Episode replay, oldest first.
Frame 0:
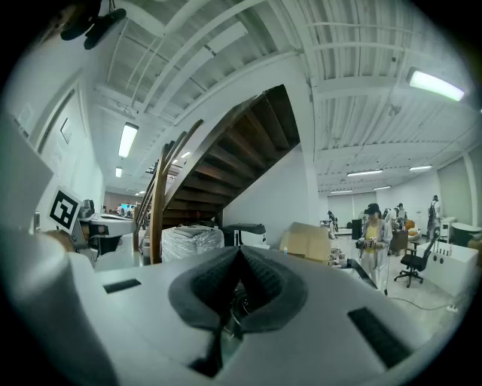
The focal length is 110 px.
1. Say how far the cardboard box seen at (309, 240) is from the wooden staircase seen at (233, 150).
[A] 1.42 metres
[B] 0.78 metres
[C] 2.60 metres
[A]
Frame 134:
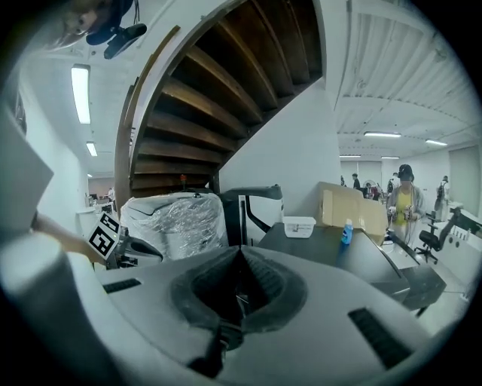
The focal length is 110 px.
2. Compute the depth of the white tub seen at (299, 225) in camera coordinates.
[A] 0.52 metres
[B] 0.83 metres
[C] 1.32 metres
[A]
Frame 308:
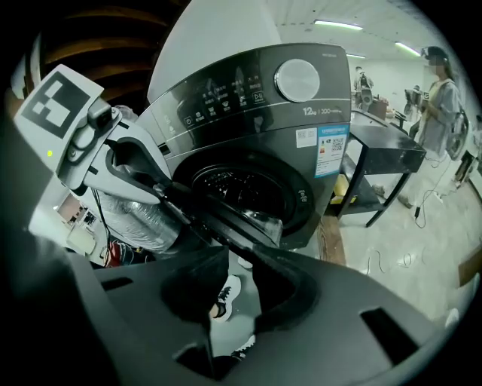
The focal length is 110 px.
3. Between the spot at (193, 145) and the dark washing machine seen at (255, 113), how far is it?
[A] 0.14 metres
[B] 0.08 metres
[A]
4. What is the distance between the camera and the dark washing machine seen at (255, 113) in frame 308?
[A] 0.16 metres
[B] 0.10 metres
[A]
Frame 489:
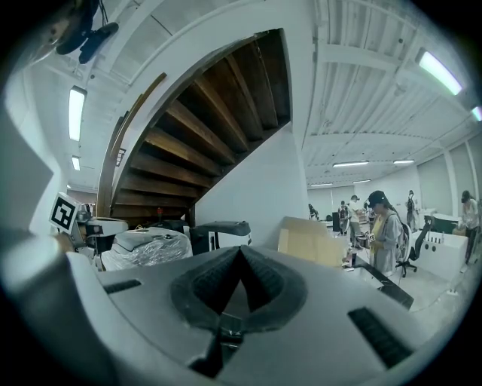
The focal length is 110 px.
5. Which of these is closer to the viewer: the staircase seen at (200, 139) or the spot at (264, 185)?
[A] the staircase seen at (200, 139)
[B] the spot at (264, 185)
[A]
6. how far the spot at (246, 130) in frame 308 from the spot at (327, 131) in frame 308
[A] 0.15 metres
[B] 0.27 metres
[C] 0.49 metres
[A]
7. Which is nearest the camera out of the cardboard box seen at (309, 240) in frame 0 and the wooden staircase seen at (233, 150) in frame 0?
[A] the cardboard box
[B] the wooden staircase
[A]
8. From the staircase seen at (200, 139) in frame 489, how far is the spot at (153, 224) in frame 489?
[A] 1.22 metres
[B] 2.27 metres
[A]
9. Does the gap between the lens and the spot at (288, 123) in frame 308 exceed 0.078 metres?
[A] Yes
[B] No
[A]
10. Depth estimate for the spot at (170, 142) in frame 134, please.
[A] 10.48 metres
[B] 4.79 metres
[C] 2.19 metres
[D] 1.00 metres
[D]
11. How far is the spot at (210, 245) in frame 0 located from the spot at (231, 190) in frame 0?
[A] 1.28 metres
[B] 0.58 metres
[A]
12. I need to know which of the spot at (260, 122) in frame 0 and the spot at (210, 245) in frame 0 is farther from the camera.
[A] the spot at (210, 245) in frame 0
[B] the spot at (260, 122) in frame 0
[B]
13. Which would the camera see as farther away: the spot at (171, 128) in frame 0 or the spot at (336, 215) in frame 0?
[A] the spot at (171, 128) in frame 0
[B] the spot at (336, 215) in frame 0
[B]
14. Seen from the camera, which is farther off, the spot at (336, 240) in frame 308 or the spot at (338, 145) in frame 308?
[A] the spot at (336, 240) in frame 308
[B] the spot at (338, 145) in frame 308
[A]
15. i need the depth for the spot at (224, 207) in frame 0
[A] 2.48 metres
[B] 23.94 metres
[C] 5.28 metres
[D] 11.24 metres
[A]
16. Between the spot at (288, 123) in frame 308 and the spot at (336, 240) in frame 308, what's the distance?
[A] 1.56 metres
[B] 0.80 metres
[B]
